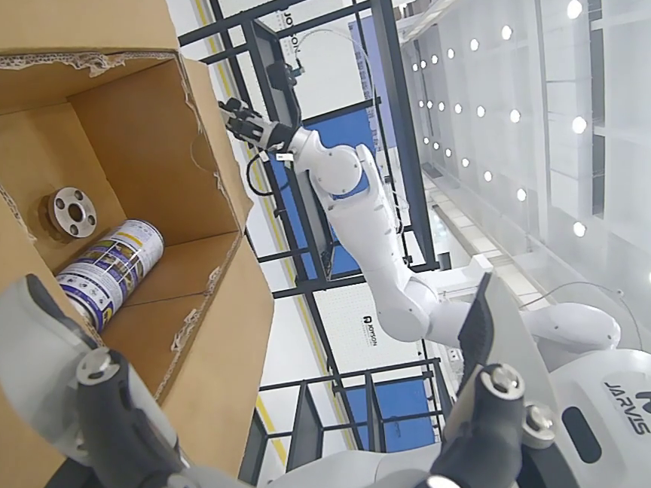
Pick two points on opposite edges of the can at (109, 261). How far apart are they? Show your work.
Actual span ≈ 6.3 cm
Endpoints: (95, 244), (133, 290)
Span in pixels = √((133 − 95)² + (290 − 244)²) = 60 px
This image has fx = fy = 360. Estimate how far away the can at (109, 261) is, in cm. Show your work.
Depth = focal length × actual span / span in pixels = 360 × 6.3 / 60 = 37.8 cm
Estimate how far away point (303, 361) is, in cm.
335.8
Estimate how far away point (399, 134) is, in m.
1.002
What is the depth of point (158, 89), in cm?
41.8
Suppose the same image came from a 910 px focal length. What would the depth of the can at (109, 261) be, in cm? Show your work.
Depth = focal length × actual span / span in pixels = 910 × 6.3 / 60 = 95.5 cm
